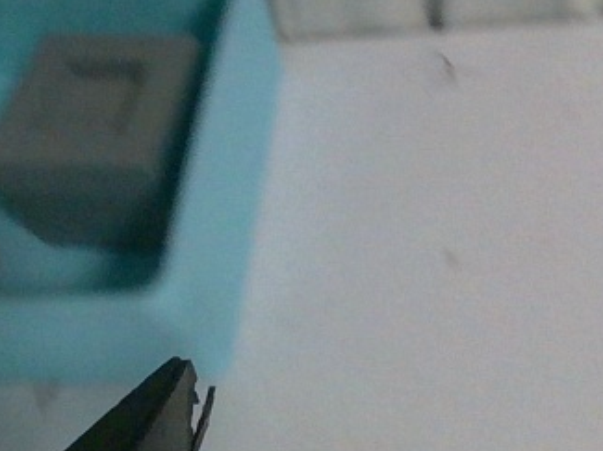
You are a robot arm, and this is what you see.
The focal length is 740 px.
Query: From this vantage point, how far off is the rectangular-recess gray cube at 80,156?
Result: Approximately 351 millimeters
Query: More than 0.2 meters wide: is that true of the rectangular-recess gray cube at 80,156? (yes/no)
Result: No
